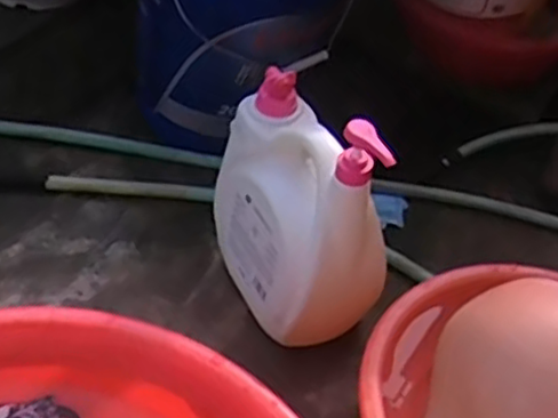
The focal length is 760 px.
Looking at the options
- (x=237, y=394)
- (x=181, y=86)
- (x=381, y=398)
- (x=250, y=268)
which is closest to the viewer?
(x=237, y=394)

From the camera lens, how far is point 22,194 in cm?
103.9

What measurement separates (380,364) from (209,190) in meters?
0.39

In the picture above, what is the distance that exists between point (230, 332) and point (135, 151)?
1.106 ft

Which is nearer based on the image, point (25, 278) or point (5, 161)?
point (25, 278)

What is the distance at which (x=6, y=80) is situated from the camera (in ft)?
3.77

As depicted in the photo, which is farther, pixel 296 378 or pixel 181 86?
pixel 181 86

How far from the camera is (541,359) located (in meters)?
0.35

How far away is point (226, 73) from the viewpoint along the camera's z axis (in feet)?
3.31

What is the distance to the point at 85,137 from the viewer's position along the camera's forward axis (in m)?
1.11

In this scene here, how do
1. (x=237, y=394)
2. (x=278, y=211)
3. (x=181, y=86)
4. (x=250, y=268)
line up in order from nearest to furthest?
1. (x=237, y=394)
2. (x=278, y=211)
3. (x=250, y=268)
4. (x=181, y=86)

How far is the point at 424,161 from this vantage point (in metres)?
1.17

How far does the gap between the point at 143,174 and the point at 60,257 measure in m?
0.18

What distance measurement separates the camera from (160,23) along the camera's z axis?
3.289 feet

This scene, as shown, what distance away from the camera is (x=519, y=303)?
37.0 cm

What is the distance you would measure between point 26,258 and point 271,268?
0.34 meters

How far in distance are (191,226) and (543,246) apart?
48.7cm

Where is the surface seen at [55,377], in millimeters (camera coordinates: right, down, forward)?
(-211, 159, 707)

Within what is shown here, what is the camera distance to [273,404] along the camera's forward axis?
25.23 inches

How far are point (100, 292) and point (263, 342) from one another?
21.8 centimetres

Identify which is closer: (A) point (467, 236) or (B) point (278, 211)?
(B) point (278, 211)

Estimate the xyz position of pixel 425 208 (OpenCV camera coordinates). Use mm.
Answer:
(210, -1, 1095)

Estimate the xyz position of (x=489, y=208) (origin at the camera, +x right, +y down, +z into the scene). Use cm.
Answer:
(29.6, -0.1, 107.8)
